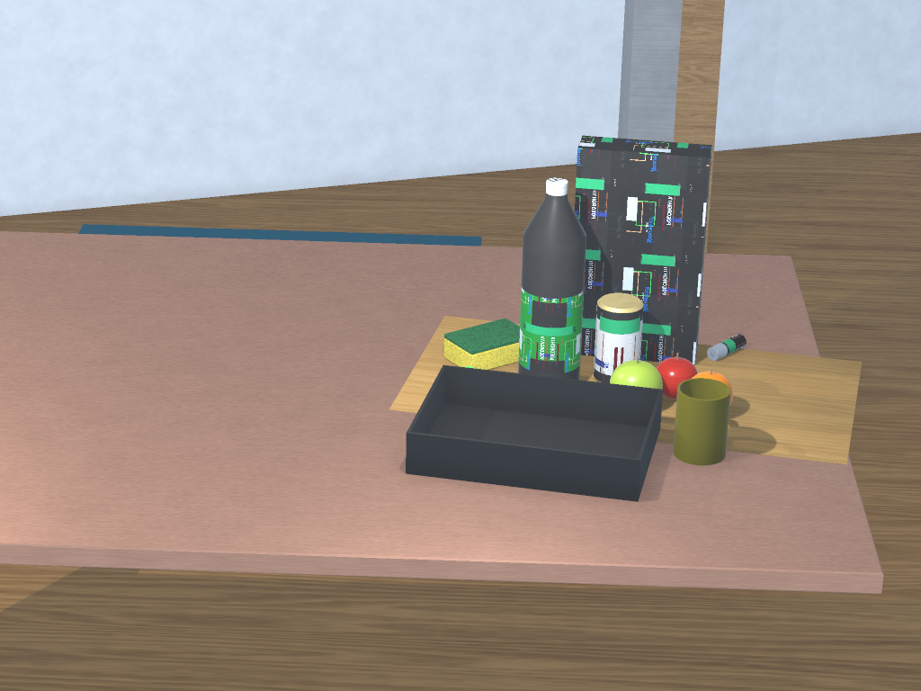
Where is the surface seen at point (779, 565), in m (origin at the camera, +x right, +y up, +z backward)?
(0.390, -0.269, -2.685)

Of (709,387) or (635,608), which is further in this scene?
(635,608)

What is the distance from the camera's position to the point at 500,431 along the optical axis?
3.00 m

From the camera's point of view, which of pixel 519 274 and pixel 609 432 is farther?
pixel 519 274

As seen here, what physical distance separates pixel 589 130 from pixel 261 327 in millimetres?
3223

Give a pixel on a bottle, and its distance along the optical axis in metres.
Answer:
(552,288), 3.028 metres

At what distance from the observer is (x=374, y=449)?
2.95m

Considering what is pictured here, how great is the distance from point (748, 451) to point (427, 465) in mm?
443

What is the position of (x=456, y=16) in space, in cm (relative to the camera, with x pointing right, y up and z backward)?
(-1.1, 91.8, -612.4)

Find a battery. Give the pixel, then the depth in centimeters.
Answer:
(726,347), 323.4 centimeters

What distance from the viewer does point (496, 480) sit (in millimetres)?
2858

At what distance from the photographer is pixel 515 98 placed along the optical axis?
6.28 meters

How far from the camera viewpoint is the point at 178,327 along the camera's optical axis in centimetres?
330.2

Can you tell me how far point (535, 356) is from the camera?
3.08 m

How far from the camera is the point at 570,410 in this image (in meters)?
3.04

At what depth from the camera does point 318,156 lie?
20.215 ft

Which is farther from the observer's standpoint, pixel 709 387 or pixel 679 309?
pixel 679 309

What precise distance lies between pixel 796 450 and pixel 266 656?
134.4 cm

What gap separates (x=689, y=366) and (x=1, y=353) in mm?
1000
